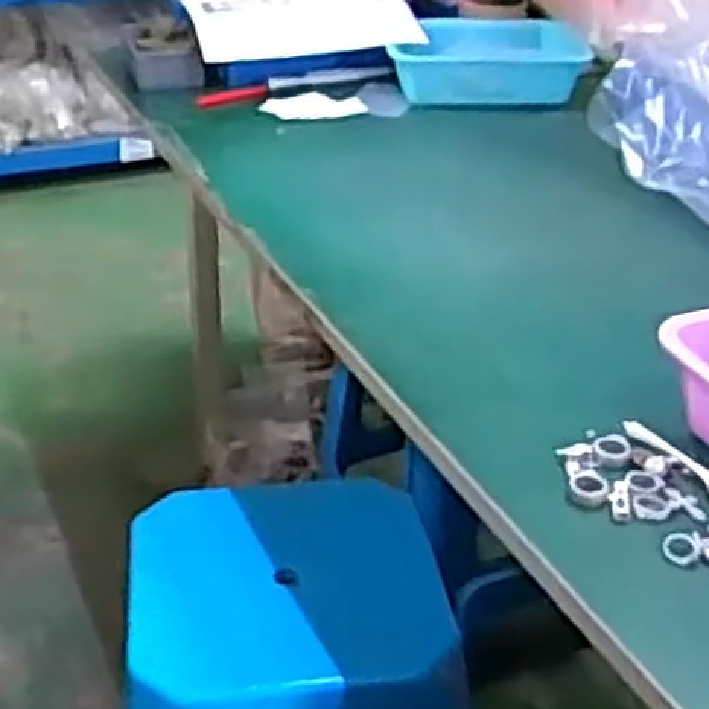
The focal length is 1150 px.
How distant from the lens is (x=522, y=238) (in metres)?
1.170

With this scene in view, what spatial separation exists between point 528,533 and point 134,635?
44.0cm

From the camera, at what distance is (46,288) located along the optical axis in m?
2.538

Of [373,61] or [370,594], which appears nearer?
[370,594]

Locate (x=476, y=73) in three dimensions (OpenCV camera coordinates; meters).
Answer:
(0.164, -0.376, 1.534)

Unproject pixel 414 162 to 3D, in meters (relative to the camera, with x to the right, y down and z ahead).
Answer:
(0.070, -0.225, 1.339)

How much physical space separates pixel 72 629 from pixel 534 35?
1054 millimetres

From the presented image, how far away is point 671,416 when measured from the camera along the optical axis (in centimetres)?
83.9

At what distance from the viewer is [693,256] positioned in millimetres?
1095

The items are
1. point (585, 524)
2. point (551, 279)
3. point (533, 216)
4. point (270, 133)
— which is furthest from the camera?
point (270, 133)

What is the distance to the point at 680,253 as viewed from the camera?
3.614ft

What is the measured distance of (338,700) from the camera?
0.970 meters

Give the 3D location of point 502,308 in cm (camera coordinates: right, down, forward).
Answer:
(13.5, -4.2, 104.6)

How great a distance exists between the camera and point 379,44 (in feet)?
4.949

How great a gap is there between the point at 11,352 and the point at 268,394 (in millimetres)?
568

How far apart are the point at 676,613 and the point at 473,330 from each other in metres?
0.380

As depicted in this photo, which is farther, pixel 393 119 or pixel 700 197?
pixel 393 119

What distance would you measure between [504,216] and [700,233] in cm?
20.2

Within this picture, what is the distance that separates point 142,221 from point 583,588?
2.262m

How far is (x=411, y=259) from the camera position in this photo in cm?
113.0

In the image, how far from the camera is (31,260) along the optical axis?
2.654 meters

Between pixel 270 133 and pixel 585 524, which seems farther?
pixel 270 133

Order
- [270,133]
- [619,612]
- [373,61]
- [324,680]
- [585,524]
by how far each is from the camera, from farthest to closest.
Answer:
[373,61], [270,133], [324,680], [585,524], [619,612]
